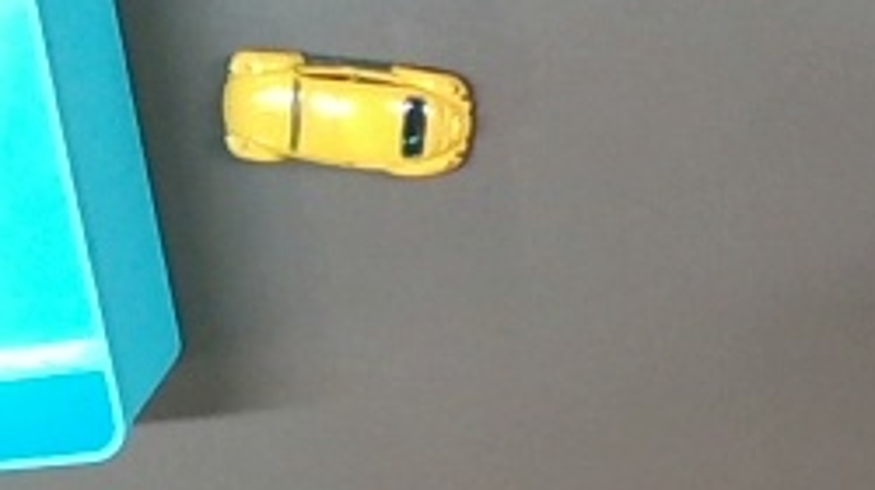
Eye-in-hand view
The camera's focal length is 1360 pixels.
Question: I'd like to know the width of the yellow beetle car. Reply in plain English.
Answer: Probably around 4.3 centimeters.

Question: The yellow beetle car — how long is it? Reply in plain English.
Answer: Roughly 10.7 centimeters at its longest.

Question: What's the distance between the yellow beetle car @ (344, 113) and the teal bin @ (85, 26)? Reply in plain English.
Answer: Around 10.6 centimeters, point to point.

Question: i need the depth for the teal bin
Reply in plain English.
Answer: It's 53.7 centimeters away.

